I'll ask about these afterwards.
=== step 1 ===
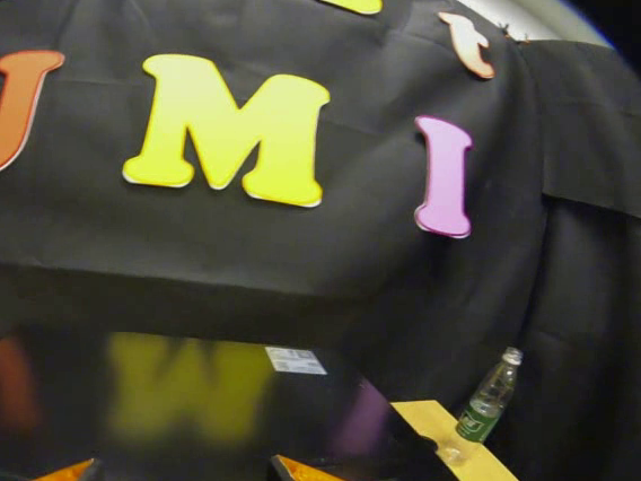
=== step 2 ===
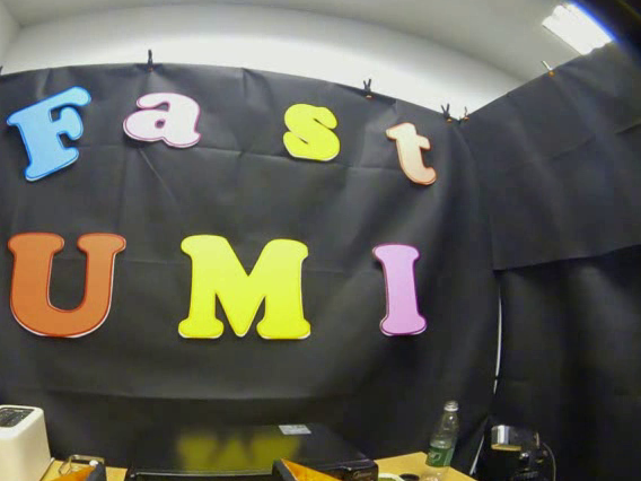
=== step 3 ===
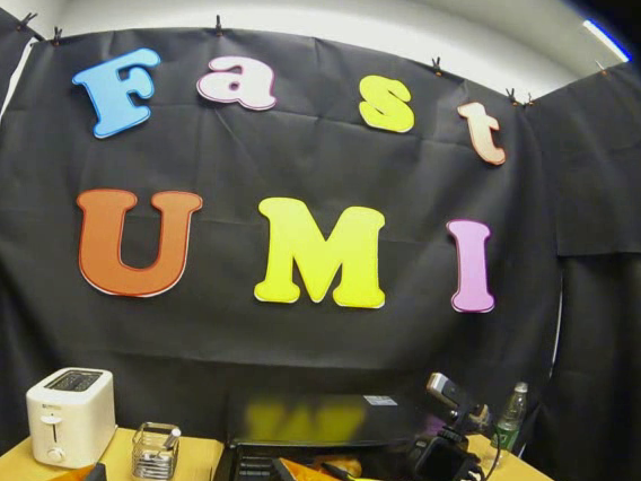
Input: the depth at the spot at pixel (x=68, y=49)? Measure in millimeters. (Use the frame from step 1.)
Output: 426
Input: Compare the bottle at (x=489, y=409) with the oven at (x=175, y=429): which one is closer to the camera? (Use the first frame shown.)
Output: oven
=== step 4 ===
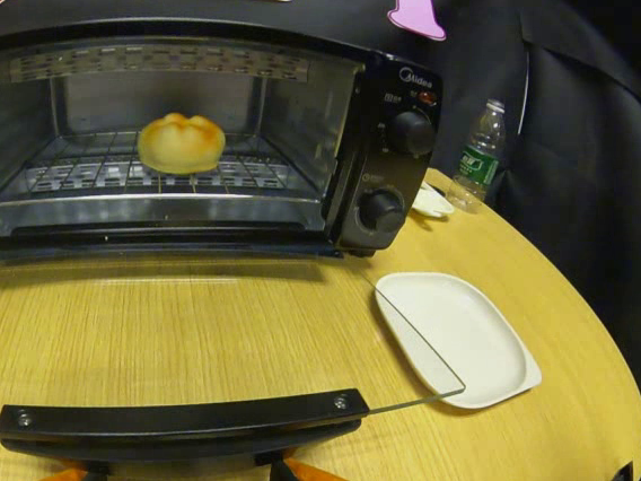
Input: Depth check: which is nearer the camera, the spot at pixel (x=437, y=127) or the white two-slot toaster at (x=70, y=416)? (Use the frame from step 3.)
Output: white two-slot toaster at (x=70, y=416)
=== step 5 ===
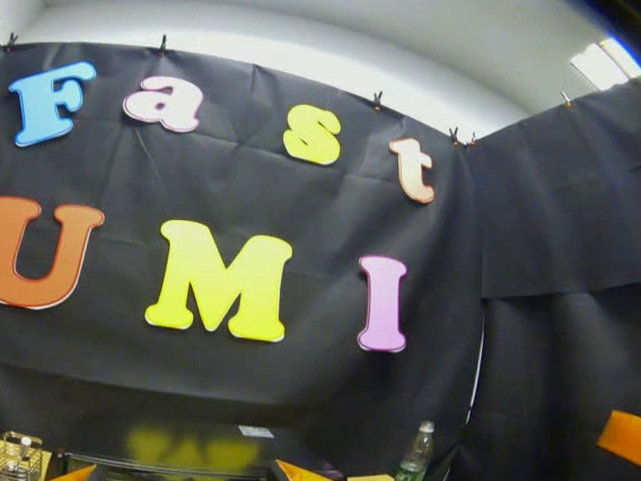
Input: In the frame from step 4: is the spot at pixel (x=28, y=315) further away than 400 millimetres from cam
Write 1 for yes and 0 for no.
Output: 0
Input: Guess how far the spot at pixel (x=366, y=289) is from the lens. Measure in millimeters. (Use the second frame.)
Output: 990
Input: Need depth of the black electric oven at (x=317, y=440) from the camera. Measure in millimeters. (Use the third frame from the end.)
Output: 343
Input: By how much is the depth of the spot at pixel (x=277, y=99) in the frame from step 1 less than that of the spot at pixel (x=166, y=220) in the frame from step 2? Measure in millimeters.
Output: 264
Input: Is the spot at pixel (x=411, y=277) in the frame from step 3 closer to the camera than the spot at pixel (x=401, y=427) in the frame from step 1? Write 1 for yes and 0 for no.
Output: 0
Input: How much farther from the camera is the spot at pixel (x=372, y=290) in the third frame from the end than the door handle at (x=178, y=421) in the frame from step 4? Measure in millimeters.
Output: 806
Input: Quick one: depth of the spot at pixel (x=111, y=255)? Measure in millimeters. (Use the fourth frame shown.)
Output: 225
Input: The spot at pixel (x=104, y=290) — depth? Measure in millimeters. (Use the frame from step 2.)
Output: 725
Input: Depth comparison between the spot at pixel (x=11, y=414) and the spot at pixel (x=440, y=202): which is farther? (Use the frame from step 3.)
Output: spot at pixel (x=440, y=202)
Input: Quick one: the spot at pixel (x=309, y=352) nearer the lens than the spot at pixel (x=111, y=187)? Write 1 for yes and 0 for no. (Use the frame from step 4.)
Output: 1
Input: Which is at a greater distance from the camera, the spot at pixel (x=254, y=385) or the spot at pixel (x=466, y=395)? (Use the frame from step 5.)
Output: spot at pixel (x=466, y=395)
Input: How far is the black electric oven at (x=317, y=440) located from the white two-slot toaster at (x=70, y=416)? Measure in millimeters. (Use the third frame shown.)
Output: 374
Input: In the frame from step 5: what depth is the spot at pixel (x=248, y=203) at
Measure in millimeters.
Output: 921
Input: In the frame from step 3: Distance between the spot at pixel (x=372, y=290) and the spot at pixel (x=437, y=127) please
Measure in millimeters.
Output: 671
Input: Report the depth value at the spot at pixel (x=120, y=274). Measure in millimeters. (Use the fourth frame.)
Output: 220
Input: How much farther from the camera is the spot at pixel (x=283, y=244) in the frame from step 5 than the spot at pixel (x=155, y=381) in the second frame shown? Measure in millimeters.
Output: 220
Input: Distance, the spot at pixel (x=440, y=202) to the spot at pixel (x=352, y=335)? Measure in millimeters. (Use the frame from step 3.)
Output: 513
